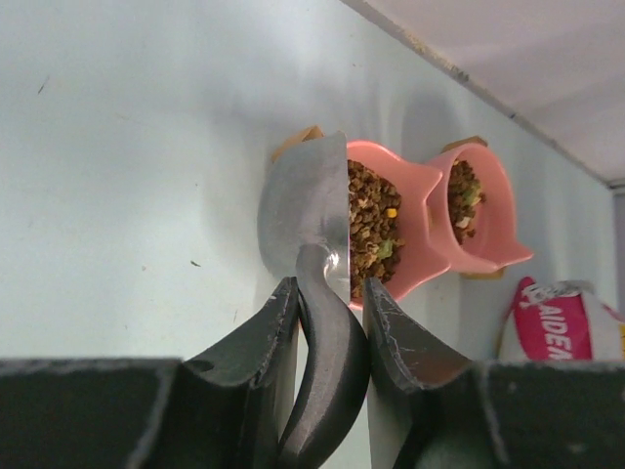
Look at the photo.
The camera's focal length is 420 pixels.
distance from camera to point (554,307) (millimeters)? around 466 millimeters
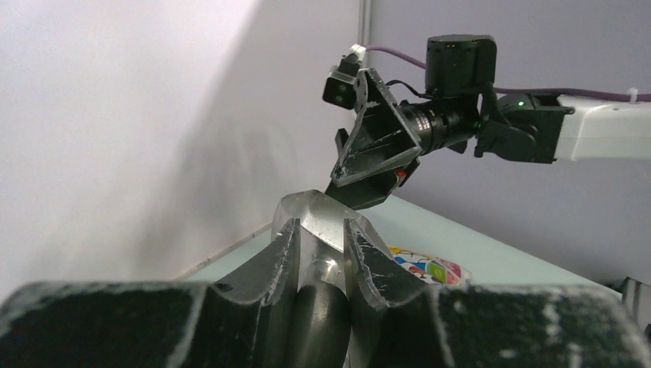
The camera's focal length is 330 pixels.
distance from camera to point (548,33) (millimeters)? around 632 millimeters
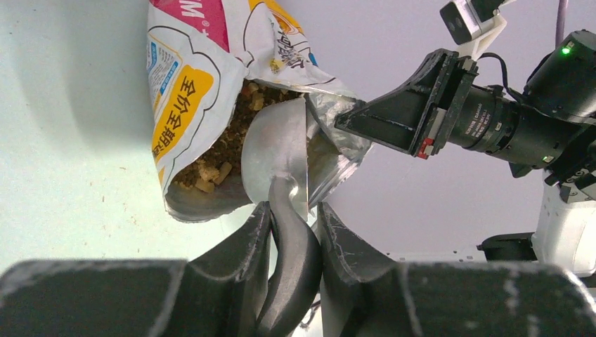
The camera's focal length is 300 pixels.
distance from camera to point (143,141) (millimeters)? around 331 millimeters
